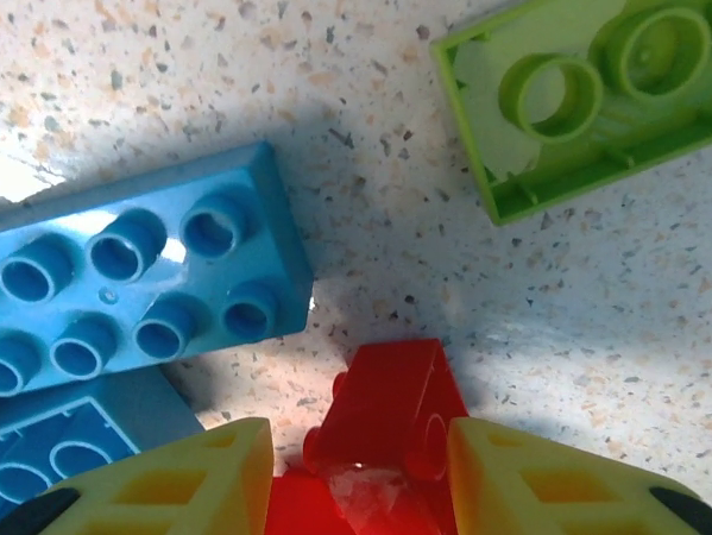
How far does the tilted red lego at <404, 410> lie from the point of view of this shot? 84 mm.
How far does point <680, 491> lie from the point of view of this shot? 62 mm.
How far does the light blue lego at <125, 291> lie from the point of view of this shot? 80 mm.
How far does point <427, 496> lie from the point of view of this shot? 81 mm.
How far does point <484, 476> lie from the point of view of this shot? 69 mm.
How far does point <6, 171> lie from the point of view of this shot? 90 mm.
